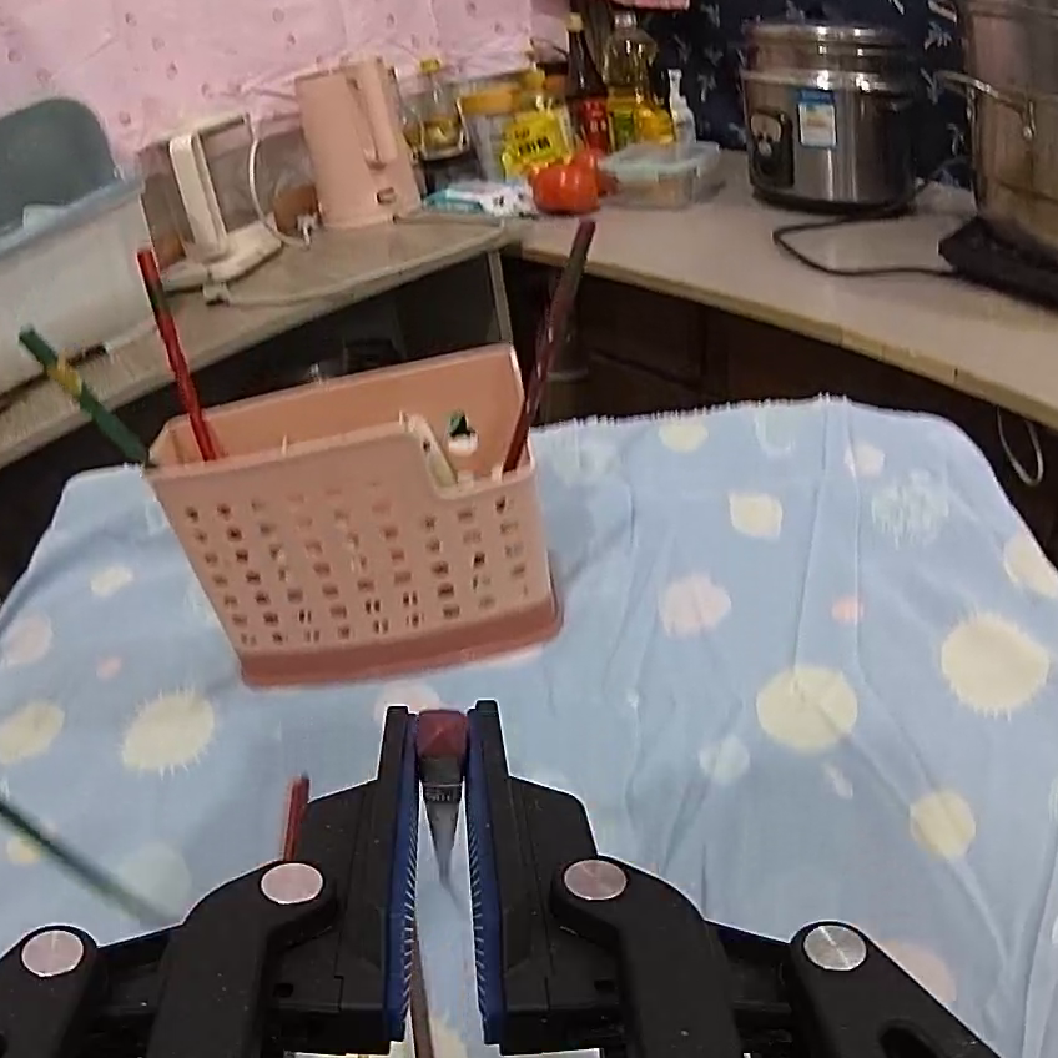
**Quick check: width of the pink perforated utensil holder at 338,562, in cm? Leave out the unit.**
17.9

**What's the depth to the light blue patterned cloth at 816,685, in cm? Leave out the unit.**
34.3

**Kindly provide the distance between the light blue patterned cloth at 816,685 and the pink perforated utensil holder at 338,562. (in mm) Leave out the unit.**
244

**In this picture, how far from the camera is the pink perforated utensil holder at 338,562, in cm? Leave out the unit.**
37.8

